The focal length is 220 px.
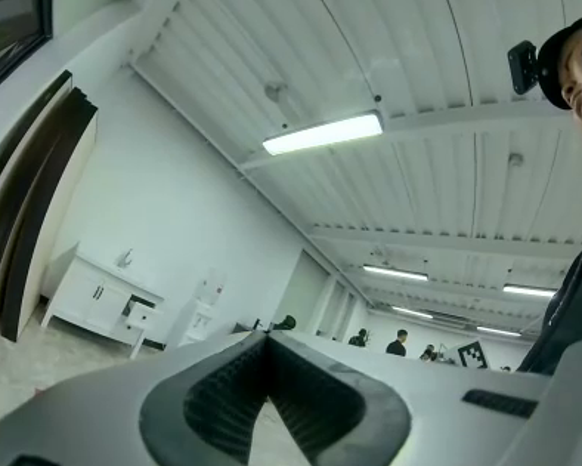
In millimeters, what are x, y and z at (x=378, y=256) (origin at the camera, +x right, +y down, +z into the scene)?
(1775, 479, 4447)

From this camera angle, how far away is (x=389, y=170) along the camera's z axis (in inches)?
94.28

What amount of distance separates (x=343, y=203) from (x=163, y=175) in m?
2.549

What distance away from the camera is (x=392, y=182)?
2.544 m

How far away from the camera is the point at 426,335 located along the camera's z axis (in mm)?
5043

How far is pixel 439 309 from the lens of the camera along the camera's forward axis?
16.149 feet

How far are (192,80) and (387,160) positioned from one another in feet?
7.853

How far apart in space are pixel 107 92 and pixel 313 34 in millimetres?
2316

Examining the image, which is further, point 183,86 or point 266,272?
point 266,272

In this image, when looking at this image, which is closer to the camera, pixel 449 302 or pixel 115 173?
pixel 115 173

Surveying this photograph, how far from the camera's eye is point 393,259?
431.5 cm

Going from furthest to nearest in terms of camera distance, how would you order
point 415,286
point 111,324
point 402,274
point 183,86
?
point 415,286 > point 402,274 > point 183,86 > point 111,324

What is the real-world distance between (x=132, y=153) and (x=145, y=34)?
1333 mm

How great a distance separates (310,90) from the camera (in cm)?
186.7

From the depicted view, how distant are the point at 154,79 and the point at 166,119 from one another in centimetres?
52.7

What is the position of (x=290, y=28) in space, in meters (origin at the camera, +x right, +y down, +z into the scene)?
(0.038, -1.582, 1.382)

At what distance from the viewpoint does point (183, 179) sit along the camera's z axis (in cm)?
269.6

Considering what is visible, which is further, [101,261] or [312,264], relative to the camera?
[312,264]

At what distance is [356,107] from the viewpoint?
1851 mm

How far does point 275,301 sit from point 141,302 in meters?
2.587

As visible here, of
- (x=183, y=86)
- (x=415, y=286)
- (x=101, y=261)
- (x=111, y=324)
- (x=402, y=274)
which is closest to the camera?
(x=111, y=324)

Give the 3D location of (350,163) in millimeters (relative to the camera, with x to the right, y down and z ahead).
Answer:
(706, -803, 2540)

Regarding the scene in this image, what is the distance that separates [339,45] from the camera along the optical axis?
1.394 meters
